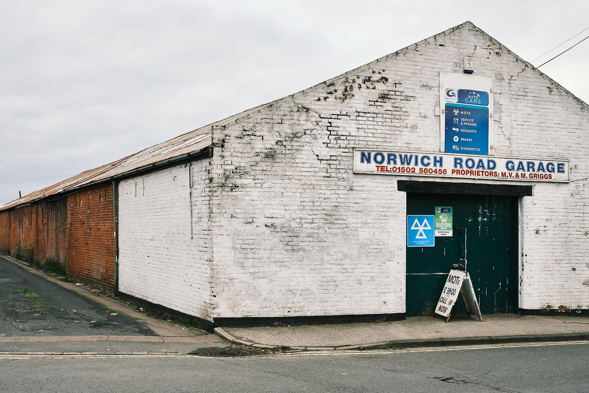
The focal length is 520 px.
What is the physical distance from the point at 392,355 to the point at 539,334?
10.5 ft

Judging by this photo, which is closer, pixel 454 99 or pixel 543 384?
pixel 543 384

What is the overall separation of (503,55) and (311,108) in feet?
15.3

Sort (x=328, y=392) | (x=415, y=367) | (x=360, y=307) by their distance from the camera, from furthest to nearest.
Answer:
(x=360, y=307)
(x=415, y=367)
(x=328, y=392)

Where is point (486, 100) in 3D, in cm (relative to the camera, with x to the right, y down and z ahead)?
(415, -208, 1127)

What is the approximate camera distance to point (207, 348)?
8226 millimetres

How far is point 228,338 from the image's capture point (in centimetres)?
872

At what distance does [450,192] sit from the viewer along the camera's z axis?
431 inches

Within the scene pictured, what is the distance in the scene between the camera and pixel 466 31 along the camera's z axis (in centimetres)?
1123

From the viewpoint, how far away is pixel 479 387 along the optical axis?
20.1 ft

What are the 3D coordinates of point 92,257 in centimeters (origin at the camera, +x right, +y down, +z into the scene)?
(-624, 188, 1589)

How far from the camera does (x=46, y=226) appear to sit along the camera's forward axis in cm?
2198

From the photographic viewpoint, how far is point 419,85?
1083 centimetres

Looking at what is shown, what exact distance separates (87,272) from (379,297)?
1033cm

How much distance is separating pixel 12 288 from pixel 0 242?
25754 mm

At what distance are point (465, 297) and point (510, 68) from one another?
512cm

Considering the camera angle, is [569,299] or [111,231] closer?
[569,299]

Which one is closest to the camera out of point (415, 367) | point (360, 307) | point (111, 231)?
point (415, 367)

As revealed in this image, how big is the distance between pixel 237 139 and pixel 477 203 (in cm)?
550

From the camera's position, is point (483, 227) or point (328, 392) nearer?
point (328, 392)

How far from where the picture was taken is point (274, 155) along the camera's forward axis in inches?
387

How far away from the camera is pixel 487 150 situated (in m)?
11.2

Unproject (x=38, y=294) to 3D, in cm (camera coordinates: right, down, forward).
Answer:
(-674, 259, 1353)
